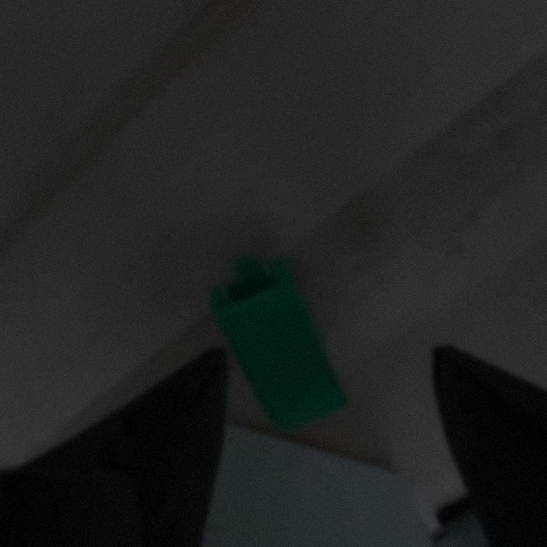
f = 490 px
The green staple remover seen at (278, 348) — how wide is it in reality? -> approx. 0.7 inches
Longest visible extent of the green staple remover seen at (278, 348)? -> approx. 1.7 inches
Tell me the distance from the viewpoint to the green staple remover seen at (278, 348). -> approx. 4.2 inches
